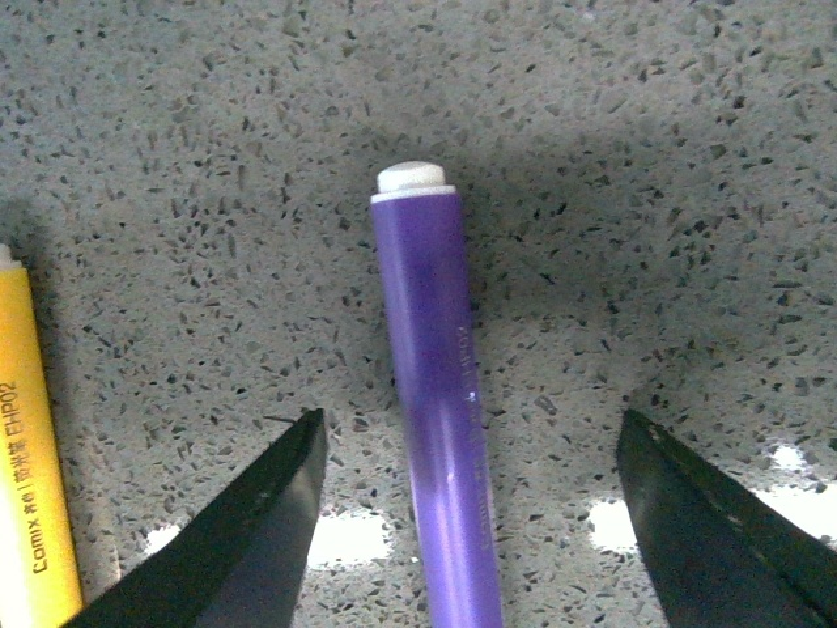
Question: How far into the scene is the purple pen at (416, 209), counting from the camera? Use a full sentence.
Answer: The purple pen is at a depth of 3.5 inches.

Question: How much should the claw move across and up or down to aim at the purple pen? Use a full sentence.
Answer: The lateral and vertical move bringing the gripper in line with the purple pen is 0.4 inches left and 1.6 inches up.

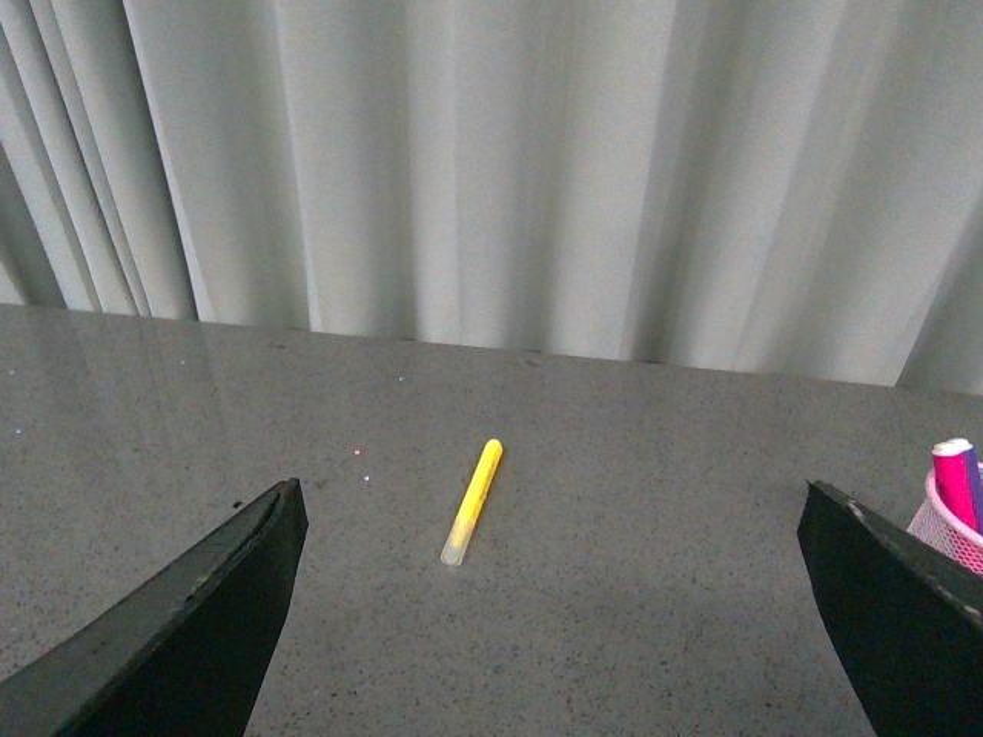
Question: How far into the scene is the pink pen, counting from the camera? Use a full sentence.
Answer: The pink pen is at a depth of 14.6 inches.

